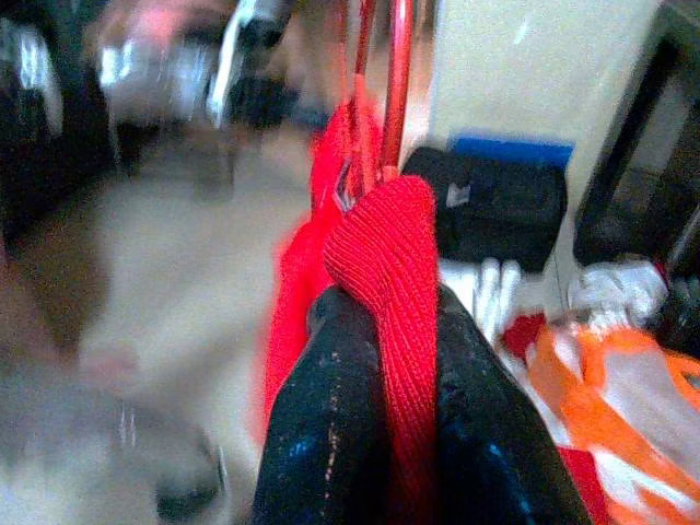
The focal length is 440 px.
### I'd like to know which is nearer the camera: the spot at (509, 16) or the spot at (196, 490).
spot at (196, 490)

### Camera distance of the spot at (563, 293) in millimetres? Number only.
1167

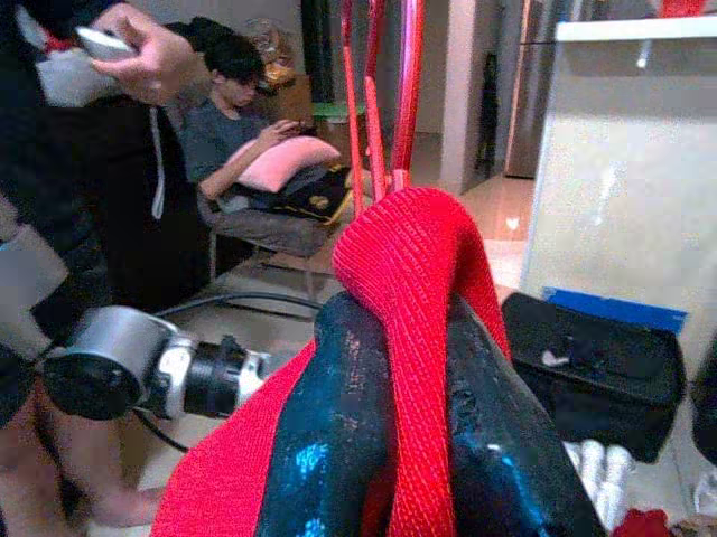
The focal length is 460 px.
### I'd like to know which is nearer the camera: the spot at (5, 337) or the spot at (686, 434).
spot at (5, 337)

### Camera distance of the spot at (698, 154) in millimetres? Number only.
1094

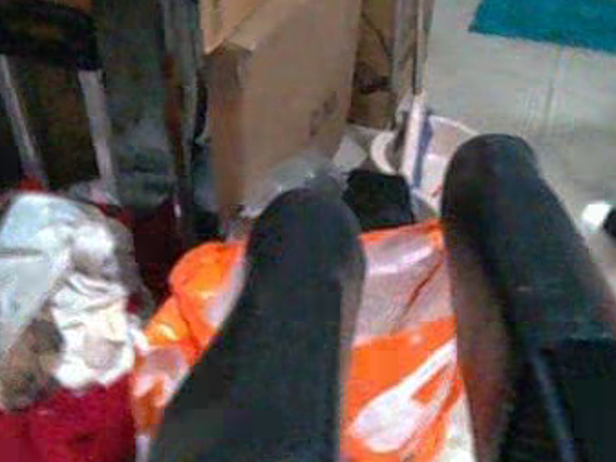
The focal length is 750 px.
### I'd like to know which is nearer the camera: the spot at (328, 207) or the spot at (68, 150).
spot at (328, 207)

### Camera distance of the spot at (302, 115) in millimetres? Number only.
1056

